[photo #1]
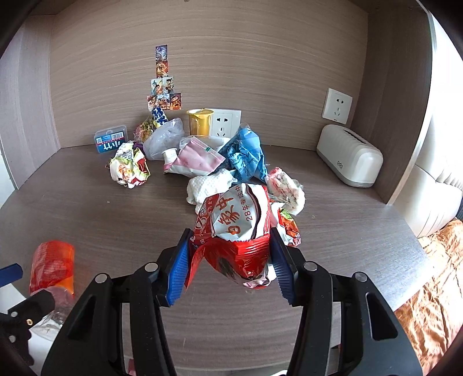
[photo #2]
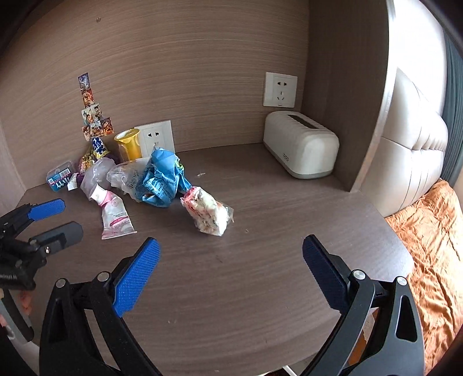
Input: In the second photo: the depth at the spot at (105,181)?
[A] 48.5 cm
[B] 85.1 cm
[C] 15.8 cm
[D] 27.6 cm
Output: D
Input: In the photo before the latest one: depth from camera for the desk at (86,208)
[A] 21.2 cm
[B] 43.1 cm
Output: A
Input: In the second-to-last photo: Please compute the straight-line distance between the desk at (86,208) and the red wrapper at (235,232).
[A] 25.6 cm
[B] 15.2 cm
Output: A
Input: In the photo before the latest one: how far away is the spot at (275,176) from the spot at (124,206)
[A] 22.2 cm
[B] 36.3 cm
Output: A
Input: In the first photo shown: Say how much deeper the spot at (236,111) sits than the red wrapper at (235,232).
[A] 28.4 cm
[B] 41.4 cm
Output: A
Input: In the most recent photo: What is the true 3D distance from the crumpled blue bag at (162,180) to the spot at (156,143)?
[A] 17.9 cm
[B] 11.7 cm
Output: A
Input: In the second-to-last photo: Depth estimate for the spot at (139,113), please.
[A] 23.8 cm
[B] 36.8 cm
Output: B
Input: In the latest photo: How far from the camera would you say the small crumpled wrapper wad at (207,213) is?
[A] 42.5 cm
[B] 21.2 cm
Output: B
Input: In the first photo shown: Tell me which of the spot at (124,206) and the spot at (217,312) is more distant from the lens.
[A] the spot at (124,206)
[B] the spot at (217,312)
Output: A
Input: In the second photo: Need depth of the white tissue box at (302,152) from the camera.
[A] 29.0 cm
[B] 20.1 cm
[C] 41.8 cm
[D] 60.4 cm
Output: A
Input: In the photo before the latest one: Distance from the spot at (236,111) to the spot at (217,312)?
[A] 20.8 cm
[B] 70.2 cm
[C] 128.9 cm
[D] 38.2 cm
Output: D
